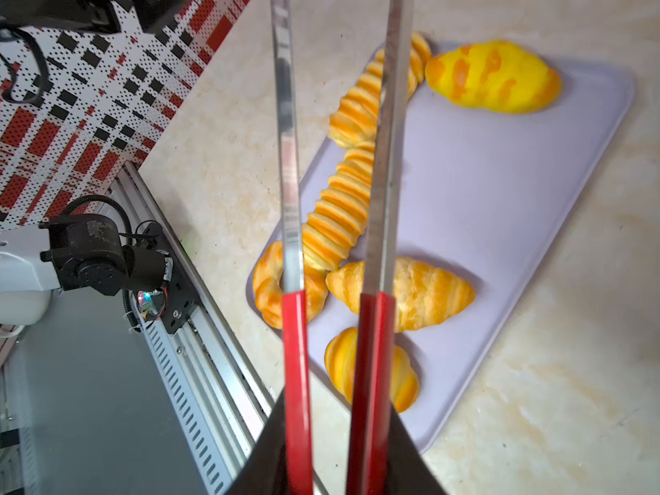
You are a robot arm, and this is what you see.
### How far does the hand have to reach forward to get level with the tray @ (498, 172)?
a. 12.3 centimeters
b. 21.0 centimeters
b.

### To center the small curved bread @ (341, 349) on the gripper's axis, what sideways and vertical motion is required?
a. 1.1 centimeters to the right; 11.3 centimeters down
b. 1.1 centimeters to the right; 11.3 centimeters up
a.

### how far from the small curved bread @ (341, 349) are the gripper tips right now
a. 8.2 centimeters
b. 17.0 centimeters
b.

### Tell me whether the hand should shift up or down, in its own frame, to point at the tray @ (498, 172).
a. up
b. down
a.

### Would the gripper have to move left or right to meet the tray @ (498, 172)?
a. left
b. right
b.

